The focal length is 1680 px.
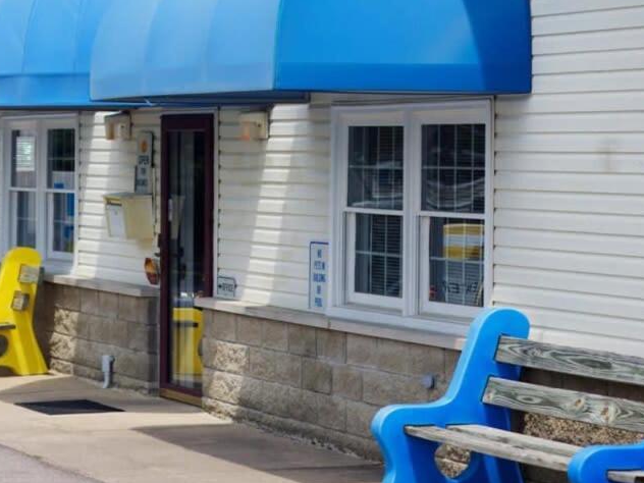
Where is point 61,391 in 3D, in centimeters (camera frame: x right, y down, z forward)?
(-237, 137, 1520)

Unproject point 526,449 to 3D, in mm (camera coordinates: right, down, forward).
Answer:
(1102, 1126, 9195)

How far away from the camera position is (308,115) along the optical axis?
41.9 ft

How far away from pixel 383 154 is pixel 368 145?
22cm

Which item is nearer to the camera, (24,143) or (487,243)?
(487,243)

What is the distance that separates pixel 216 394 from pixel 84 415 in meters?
1.14

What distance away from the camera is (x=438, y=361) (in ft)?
36.3

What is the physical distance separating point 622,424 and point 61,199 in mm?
8715

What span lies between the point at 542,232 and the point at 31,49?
17.5 ft

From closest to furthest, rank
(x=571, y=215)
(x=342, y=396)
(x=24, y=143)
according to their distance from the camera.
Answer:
(x=571, y=215) → (x=342, y=396) → (x=24, y=143)

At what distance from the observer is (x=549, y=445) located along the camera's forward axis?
363 inches

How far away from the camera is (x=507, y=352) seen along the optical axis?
33.3 feet

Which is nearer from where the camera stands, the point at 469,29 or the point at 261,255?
the point at 469,29

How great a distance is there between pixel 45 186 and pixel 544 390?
330 inches

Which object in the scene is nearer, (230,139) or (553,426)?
(553,426)

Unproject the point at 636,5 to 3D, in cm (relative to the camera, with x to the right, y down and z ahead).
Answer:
(180, -135, 973)

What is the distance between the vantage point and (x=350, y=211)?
12.2 meters

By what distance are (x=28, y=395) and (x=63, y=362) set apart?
54.9 inches

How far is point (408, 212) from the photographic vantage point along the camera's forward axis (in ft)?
38.0

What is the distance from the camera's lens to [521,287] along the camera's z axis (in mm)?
10567

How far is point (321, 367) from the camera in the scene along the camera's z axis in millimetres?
12234

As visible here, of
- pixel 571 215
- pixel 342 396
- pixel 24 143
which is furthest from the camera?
pixel 24 143

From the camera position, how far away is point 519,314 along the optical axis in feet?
33.6
